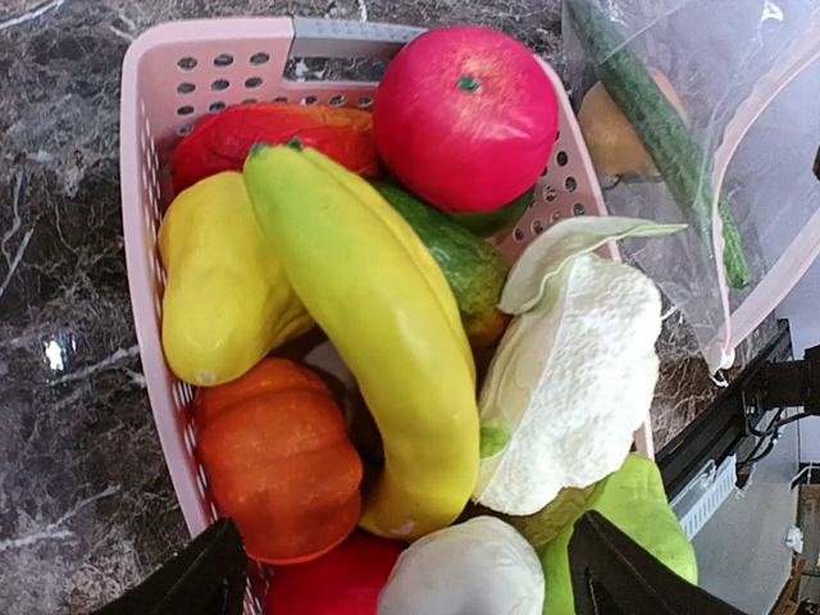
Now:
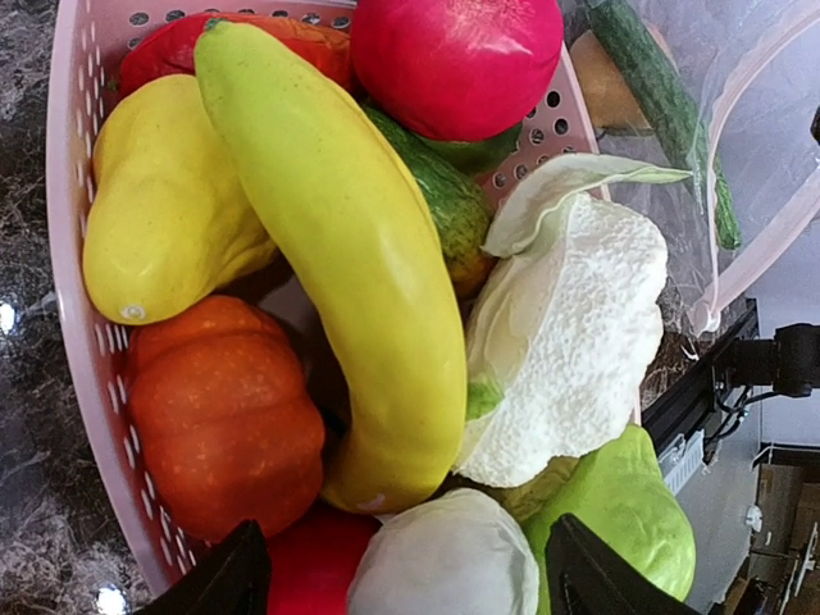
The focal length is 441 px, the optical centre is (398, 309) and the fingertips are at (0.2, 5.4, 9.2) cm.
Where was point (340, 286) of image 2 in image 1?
[368, 358]
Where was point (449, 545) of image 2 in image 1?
[459, 559]
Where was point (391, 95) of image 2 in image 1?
[410, 178]
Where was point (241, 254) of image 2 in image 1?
[290, 323]
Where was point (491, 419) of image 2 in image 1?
[502, 457]
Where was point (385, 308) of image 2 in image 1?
[404, 375]
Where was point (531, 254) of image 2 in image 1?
[538, 312]
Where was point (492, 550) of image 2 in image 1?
[495, 564]
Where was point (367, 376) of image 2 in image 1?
[393, 425]
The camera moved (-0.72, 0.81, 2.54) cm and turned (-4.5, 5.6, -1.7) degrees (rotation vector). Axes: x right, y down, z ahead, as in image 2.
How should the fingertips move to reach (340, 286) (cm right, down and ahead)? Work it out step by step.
In image 1: (368, 358)
Lens distortion: small
With the camera's turn undone = (368, 358) rotated by (4.5, -5.6, 1.7) degrees = (324, 322)
Shift in y = 322 - 286 = 36 px
Pixels from centre = 322 - 309 = 13 px
Depth = (focal length * move down - pixels from centre * move ahead) / shift = (441 * 0.81 - 13 * 2.54) / 36 = (357.21 - 33.02) / 36 = 324.19 / 36 = 9.0 cm
Right of the camera = (x - centre x) * depth / focal length = (340 - 398) * 9.0 / 441 = -1.2 cm
Down from the camera = (y - centre y) * depth / focal length = (286 - 309) * 9.0 / 441 = -0.5 cm
Offset = (right, down, depth) - fingertips = (-1.2, -0.5, 9.0) - (0.2, 5.4, 9.2) = (-1.4, -5.9, -0.2) cm
Would closing now pinch that exact spot? no
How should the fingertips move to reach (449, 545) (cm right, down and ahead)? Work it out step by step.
In image 1: (459, 559)
Lens distortion: noticeable, but triangulation still works here
With the camera's turn undone = (459, 559) rotated by (4.5, -5.6, 1.7) degrees = (407, 514)
Shift in x = 407 - 449 = -42 px
Pixels from centre = 407 - 398 = 9 px
Depth = (focal length * move right - pixels from centre * move ahead) / shift = (441 * (-0.72) - 9 * 2.54) / (-42) = (-317.52 - 22.86) / (-42) = -340.38 / (-42) = 8.1 cm
Right of the camera ~ 1.0 cm
Down from the camera ~ 4.9 cm
Offset = (right, down, depth) - fingertips = (1.0, 4.9, 8.1) - (0.2, 5.4, 9.2) = (0.8, -0.5, -1.1) cm
Would closing now pinch that exact spot? yes
